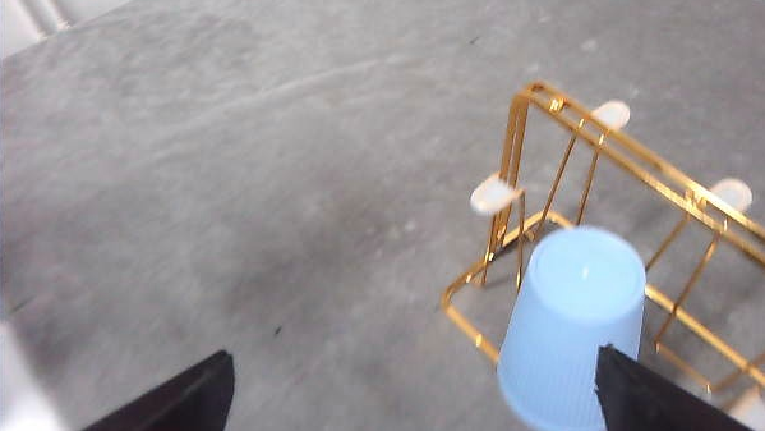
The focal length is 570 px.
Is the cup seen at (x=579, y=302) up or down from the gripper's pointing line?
down
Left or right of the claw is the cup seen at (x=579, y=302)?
right
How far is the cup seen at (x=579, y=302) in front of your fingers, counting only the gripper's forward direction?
14.2 centimetres
